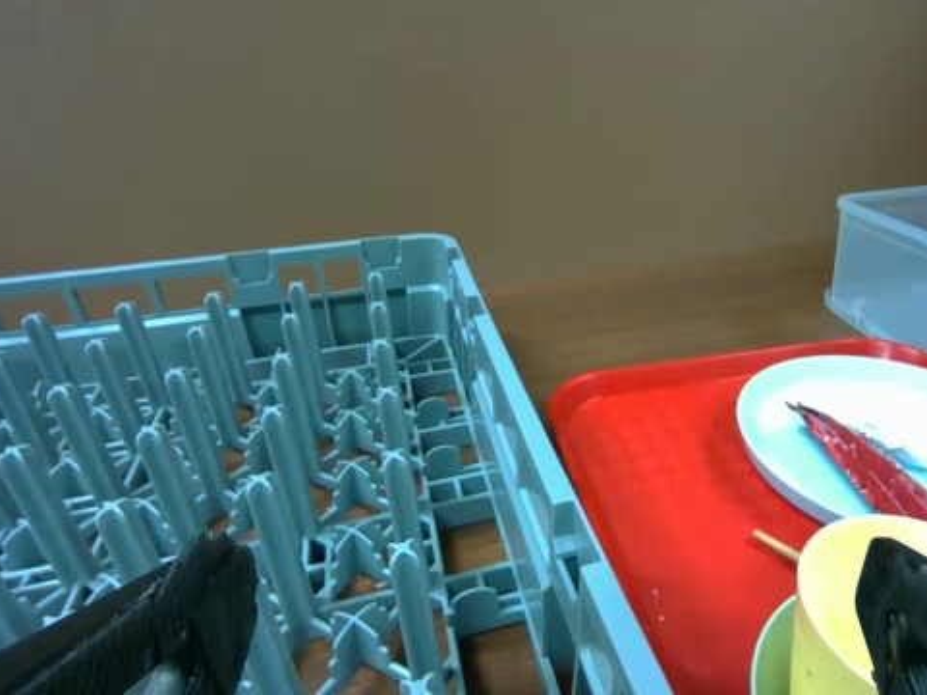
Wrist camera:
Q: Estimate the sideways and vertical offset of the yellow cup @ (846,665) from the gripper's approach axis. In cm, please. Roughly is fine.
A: Right: 8 cm / down: 9 cm
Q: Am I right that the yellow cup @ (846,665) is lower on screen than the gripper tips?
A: Yes
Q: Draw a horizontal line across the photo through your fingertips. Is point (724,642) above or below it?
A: Below
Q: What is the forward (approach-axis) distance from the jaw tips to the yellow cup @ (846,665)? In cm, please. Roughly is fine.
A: 5 cm
